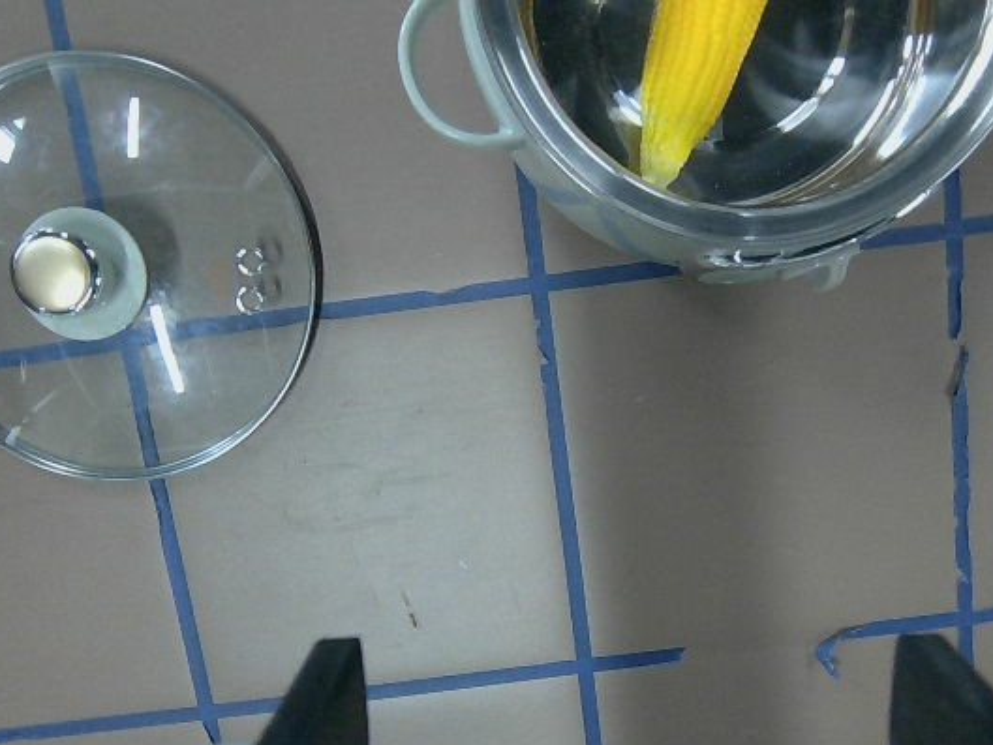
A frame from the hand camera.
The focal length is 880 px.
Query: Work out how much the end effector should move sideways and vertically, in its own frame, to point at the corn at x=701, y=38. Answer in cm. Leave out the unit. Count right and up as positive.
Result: [+4.5, +17.2]
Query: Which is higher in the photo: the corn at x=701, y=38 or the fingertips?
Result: the corn at x=701, y=38
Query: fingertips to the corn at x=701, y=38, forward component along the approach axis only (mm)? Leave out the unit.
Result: 286
